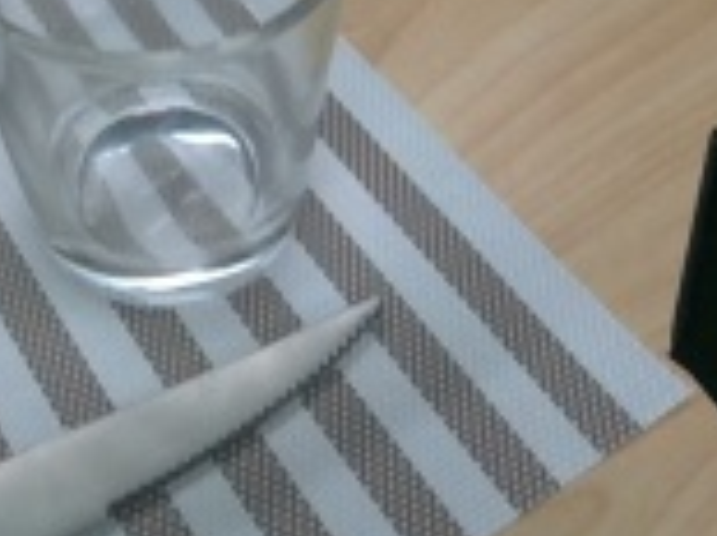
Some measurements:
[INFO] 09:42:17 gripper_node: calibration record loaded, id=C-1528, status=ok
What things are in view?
A clear glass, a serrated knife, a striped placemat, a wooden table and a black object at the edge.
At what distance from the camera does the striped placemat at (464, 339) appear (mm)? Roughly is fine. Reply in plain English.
Roughly 227 mm from the viewpoint.
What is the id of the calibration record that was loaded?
C-1528
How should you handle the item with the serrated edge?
Grip it by the handle and keep the serrated blade and pointed tip away from people.
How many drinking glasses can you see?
There is one drinking glass.
